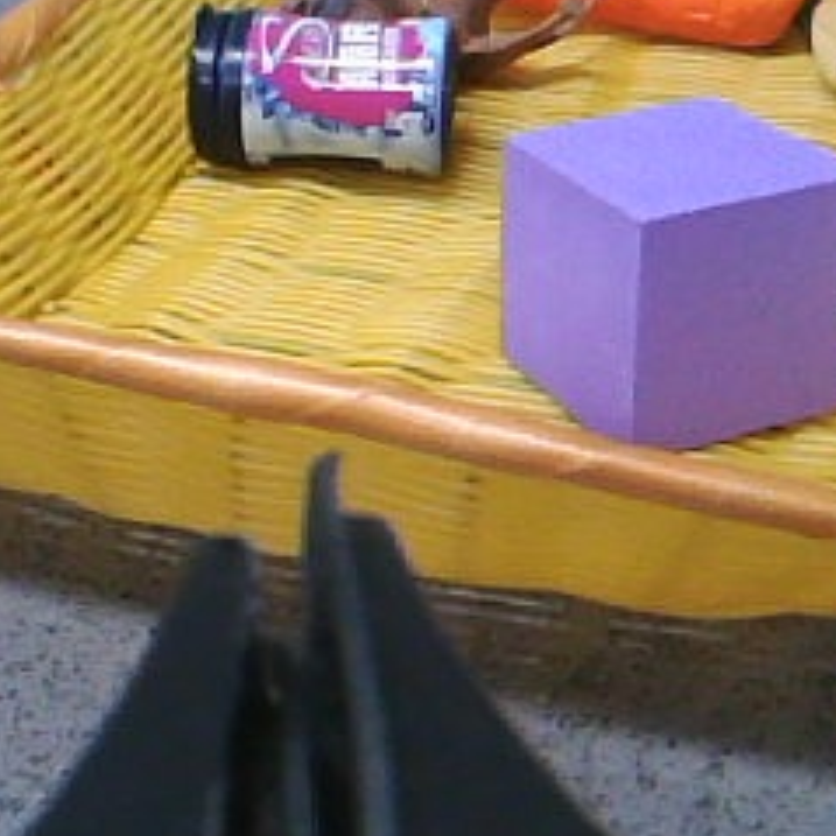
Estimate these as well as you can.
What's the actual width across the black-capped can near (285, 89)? 4.2 cm
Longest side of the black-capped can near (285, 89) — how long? 7.9 cm
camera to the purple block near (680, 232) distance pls 36.9 cm
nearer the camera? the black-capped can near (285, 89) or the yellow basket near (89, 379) the yellow basket
